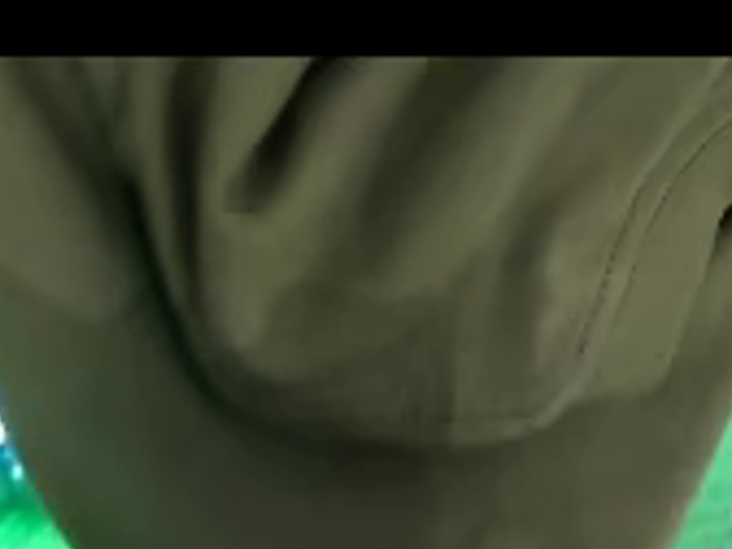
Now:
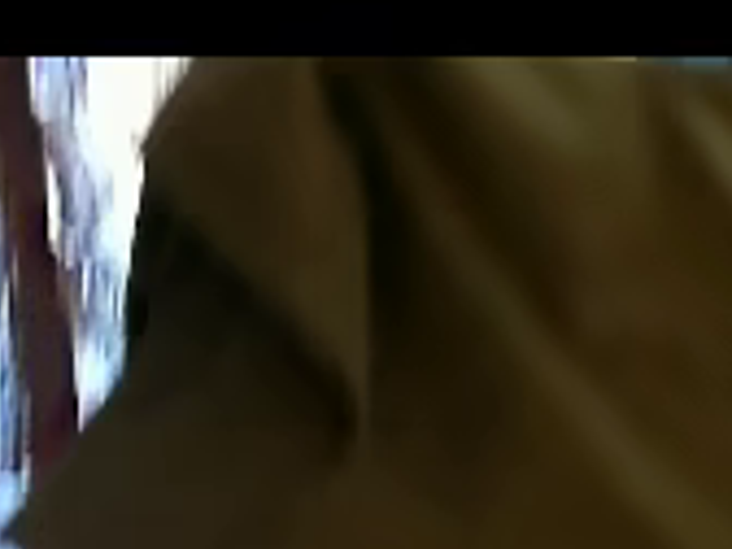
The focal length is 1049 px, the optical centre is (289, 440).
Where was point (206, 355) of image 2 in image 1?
out of view
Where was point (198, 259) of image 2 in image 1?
out of view
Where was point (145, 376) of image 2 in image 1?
out of view
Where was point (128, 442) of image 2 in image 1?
out of view
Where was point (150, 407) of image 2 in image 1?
out of view
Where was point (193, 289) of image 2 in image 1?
out of view
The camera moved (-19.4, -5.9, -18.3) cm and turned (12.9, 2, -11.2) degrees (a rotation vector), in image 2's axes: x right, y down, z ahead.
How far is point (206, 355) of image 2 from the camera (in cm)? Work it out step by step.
Match in image 1: out of view, so can't triangulate
Depth by eye ≈ 26.1 cm
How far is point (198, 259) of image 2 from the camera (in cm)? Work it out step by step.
Match in image 1: out of view, so can't triangulate
Depth by eye ≈ 25.9 cm
